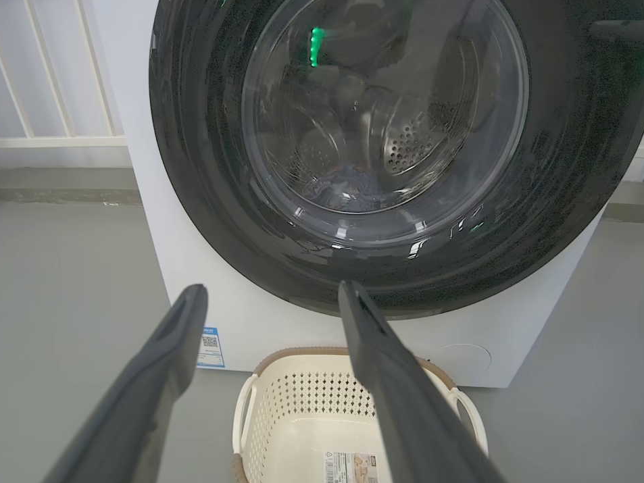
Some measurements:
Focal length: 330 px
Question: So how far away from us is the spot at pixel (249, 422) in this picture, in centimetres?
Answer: approximately 40.7 centimetres

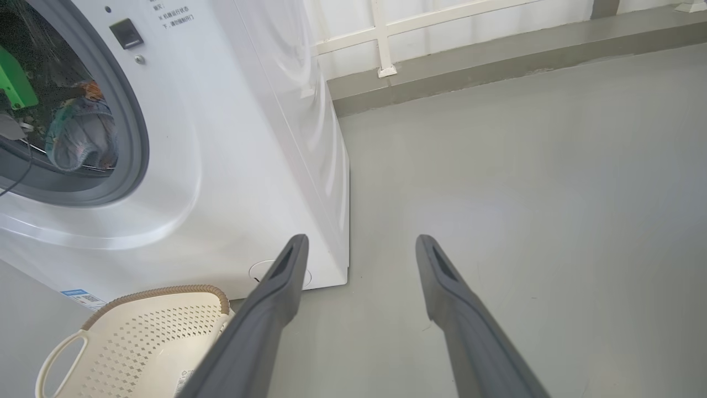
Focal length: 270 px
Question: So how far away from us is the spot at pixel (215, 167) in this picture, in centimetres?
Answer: approximately 29.5 centimetres

